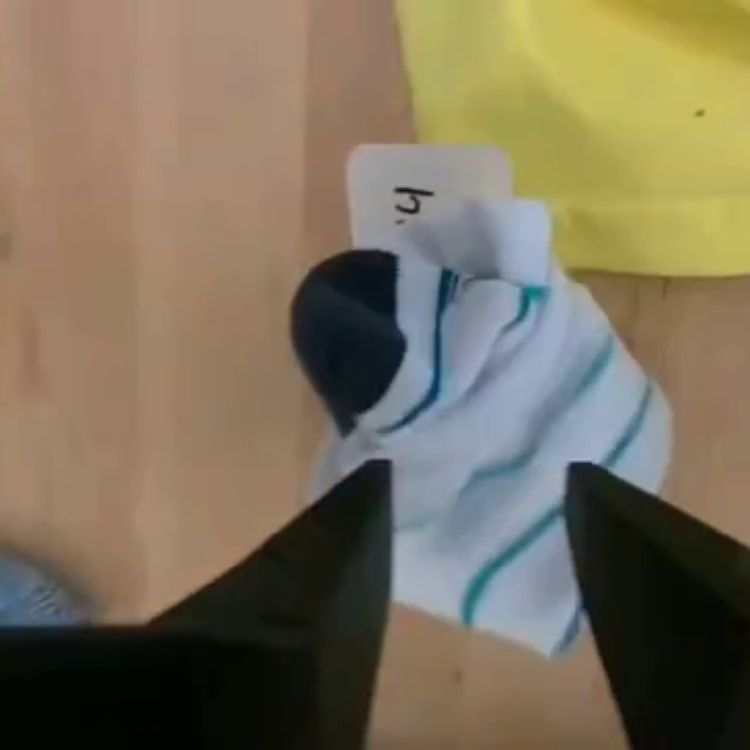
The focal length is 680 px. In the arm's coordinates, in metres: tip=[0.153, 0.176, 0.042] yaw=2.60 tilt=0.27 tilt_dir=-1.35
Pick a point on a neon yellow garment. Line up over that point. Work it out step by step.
Neon yellow garment: pixel (738, 126)
Going straight down, the gripper lands at: (499, 473)
Error right in the picture ≈ 0.044 m
Error up in the picture ≈ 0.064 m
Picture right, in the arm's axes = (cos(yaw), sin(yaw)) = (cos(2.60), sin(2.60)) = (-0.857, 0.516)
Picture up, in the arm's axes = (-sin(yaw), cos(yaw)) = (-0.516, -0.857)
Move = error right × picture right + error up × picture up = 0.044 × (-0.857, 0.516) + 0.064 × (-0.516, -0.857) = (-0.071, -0.032) m
Goal = tip + move = (0.153, 0.176) + (-0.071, -0.032) = (0.082, 0.144) m
Length of the move = √((-0.071)² + (-0.032)²) = 0.078 m
Lined up to begin with (within 0.02 m)? 0.078 ≥ 0.02, so no
